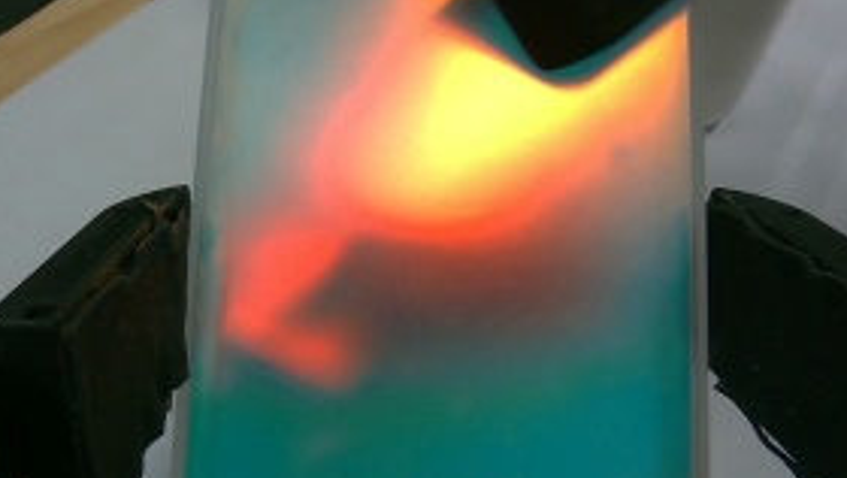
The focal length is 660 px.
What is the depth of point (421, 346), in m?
0.090
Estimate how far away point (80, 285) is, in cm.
6.9
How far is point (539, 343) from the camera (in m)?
0.089
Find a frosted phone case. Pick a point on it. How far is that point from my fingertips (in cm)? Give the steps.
Where the fingertips would meet: pixel (440, 250), depth ≈ 11.4 cm
Frosted phone case: pixel (440, 415), depth ≈ 8.9 cm
Forward = object depth - fingertip depth = 8.9 - 11.4 = -2.5 cm
Right of the fingertips ≈ -0.2 cm
Down from the fingertips ≈ 2.1 cm
Straight-line distance = √(forward² + right² + down²) = √((-2.5)² + (-0.2)² + 2.1²) = 3.3 cm
